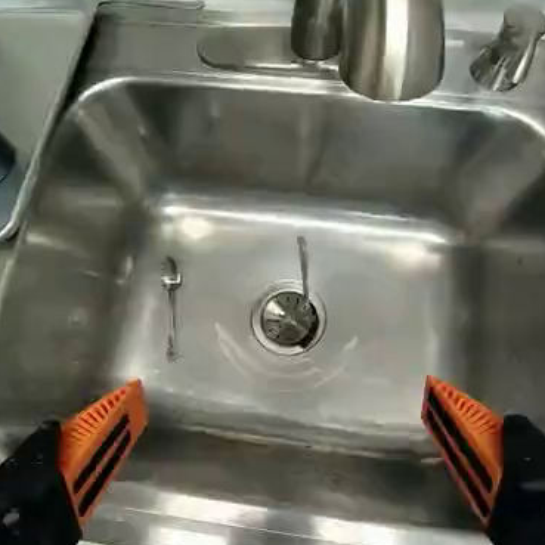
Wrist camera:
Input: Tell me which way the metal tray at pixel (6, 40) should move sideways to be centred in the frame.
Output: right
Input: Which way, left or right, should the drain be dragged across the image to reach the metal tray at pixel (6, 40)?
Output: left
Input: Is it left or right that the faucet needs to move in order to be horizontally centred in the image?
Output: left
Input: To reach the drain in this image, which way should the metal tray at pixel (6, 40) go vertically?
Output: down
Input: Can you tell me if the drain is too wide for a gripper that opens to 7.3 centimetres? Answer yes or no.
Output: yes
Input: In camera depth, does carrying the faucet to the drain take it farther from the lens or closer to the lens?
Output: farther
Input: to bring the metal tray at pixel (6, 40) to the faucet, closer to camera or farther from camera?
Output: closer
